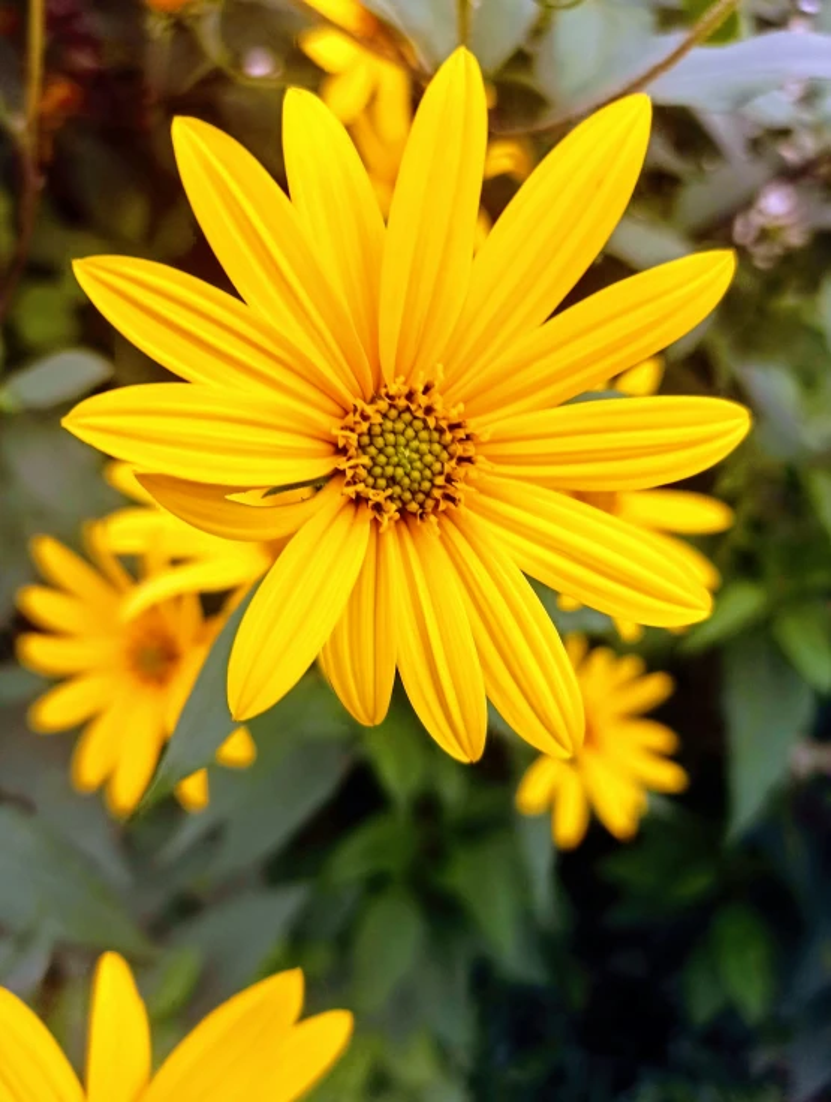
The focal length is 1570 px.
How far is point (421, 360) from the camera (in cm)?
19.7
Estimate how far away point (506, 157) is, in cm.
22.1
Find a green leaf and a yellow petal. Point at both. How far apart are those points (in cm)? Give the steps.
Green leaf: at (201, 716), depth ≈ 19.3 cm
Yellow petal: at (431, 220), depth ≈ 17.9 cm
Difference across the image ≈ 6.5 cm
Depth difference = 19.3 - 17.9 = 1.4 cm
Straight-line distance = √(difference across the image² + depth difference²) = √(6.5² + 1.4²) = 6.6 cm
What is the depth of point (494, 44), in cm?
20.4
